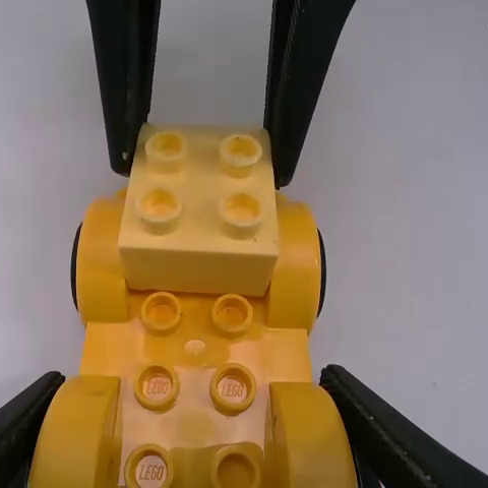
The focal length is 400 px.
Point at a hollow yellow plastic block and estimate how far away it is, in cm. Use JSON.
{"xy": [198, 233], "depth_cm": 8.0}
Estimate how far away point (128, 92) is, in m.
0.08
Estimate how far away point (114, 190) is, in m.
0.14
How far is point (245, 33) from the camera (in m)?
0.19
